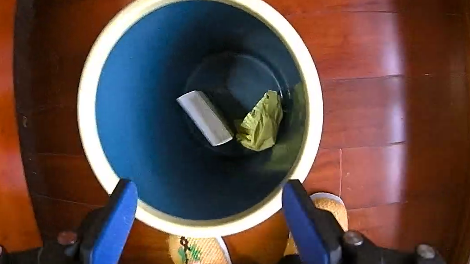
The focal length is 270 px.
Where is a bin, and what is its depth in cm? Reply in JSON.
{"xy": [87, 90], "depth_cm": 27.1}
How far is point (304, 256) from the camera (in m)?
0.083
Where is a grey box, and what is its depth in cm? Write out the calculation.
Pixel: (204, 124)
Edge pixels: (186, 93), (226, 143)
Span in the image = sqrt((226 - 186)^2 + (143 - 93)^2) = 64 px
Actual span ≈ 9.6 cm
Depth = focal length * actual span / span in the image = 270 * 9.6 / 64 = 40.5 cm
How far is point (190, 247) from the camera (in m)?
0.461
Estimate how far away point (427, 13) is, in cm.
37.8
